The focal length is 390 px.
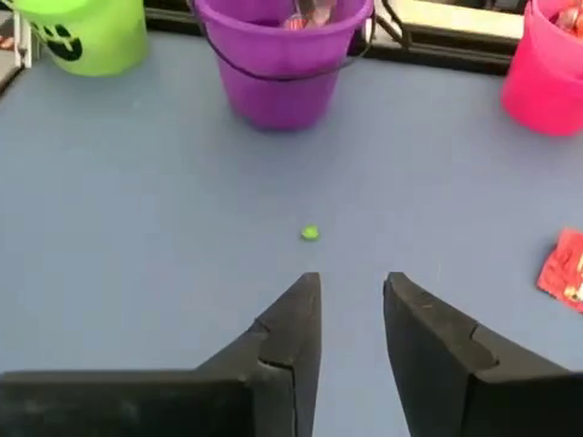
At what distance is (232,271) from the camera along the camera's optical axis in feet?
1.091

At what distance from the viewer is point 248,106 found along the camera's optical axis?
0.400 metres

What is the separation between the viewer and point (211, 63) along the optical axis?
499 mm

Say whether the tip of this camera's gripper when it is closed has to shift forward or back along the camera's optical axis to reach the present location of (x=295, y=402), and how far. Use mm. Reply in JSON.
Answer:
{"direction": "back", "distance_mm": 50}

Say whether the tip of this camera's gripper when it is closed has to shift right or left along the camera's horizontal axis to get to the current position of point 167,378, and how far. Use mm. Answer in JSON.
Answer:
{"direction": "left", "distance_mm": 29}

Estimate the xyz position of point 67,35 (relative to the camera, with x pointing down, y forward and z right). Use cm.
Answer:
(-18.9, 42.1, -23.1)

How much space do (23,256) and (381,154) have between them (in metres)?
0.343

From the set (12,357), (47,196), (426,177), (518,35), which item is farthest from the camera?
(518,35)

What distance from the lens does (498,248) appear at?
35.7 cm

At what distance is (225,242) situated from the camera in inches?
13.74

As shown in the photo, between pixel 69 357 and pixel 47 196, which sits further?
pixel 47 196

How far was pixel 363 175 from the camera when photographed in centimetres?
40.2

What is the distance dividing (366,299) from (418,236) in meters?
0.085

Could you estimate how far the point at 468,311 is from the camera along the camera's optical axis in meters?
0.319

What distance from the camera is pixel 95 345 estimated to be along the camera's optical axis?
0.293m

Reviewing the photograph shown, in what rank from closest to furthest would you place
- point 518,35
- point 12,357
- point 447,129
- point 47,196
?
point 12,357 < point 47,196 < point 447,129 < point 518,35

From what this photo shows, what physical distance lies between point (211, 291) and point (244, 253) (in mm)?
44

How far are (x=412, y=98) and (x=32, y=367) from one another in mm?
460

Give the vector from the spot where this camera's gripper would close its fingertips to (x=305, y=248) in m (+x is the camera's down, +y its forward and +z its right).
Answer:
(0.007, 0.241, -0.005)

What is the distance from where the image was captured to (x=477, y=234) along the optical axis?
0.364m

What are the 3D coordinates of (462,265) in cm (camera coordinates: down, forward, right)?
(4.2, 34.4, 15.4)

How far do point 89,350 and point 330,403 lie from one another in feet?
0.583

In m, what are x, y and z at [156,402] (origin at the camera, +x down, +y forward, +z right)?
(0.016, 0.036, -0.012)

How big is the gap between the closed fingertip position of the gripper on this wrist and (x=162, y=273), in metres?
0.254

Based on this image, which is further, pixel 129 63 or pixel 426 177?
pixel 129 63

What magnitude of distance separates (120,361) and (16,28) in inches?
16.38

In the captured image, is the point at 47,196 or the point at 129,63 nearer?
the point at 47,196
